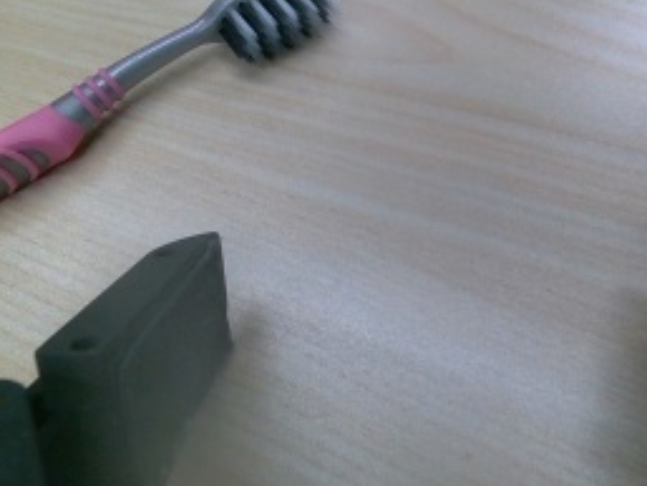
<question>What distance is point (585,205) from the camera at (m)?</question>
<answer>0.113</answer>
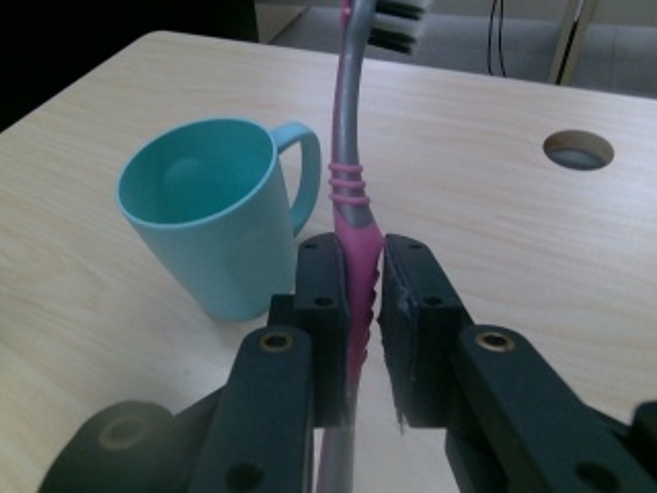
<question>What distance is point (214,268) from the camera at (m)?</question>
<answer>0.232</answer>
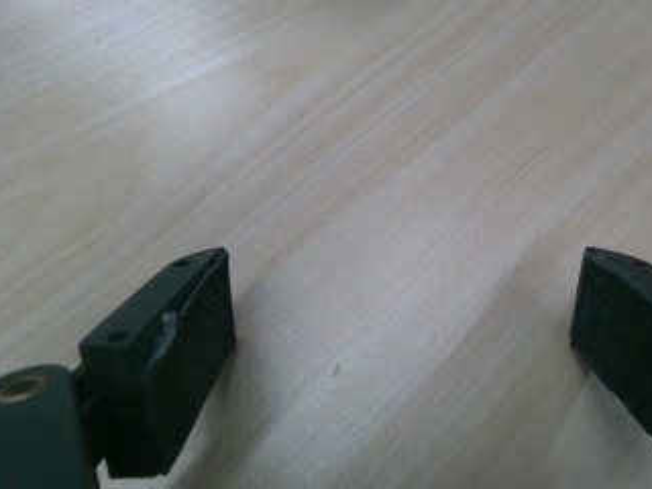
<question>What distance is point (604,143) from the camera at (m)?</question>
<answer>0.130</answer>
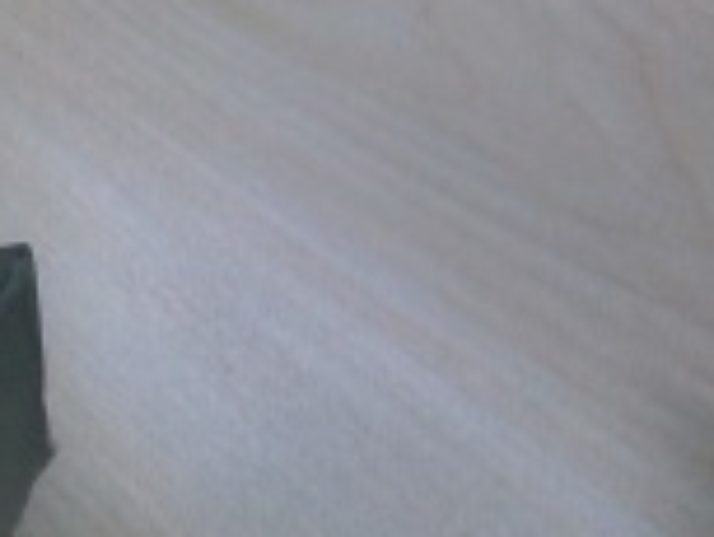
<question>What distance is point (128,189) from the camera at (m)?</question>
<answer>0.144</answer>
